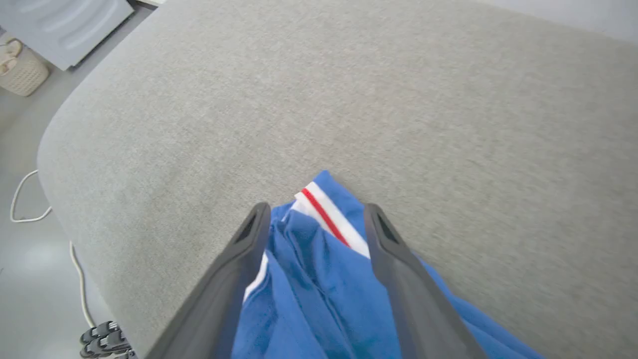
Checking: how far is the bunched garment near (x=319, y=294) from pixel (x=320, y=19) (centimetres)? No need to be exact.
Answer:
29 cm.
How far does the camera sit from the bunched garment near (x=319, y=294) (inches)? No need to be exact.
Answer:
5 in.
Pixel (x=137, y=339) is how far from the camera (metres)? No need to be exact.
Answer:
0.19 m.
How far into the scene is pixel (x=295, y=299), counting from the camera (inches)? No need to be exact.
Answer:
5 in.
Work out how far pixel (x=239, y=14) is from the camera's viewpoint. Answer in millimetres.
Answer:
330 mm.
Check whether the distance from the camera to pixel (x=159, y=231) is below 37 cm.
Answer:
Yes.
